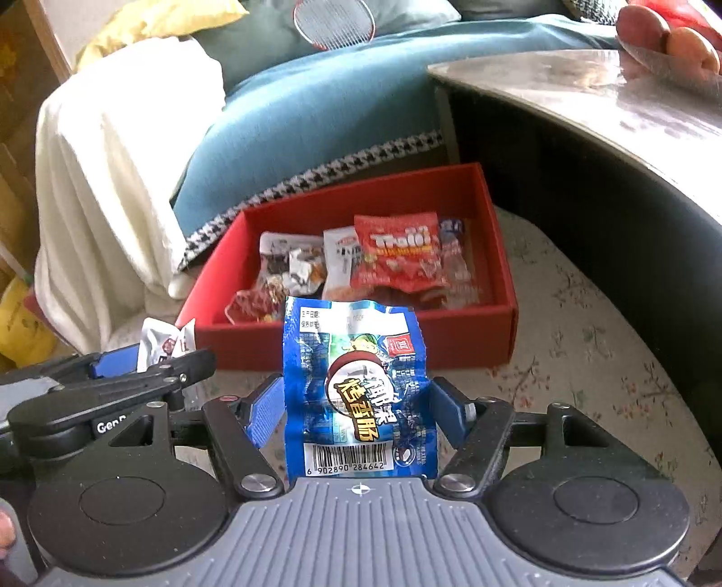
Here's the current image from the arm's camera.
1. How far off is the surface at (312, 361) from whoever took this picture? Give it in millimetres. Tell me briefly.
The range from the camera to the surface at (312, 361) is 135 mm.
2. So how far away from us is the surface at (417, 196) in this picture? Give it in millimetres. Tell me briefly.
The surface at (417, 196) lies at roughly 334 mm from the camera.
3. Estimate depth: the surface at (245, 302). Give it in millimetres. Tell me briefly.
Looking through the camera, the surface at (245, 302) is about 308 mm away.
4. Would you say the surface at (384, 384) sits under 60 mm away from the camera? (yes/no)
no
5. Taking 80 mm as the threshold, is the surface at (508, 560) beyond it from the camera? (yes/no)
no
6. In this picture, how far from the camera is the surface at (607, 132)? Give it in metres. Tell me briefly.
In this image, the depth of the surface at (607, 132) is roughly 0.158 m.
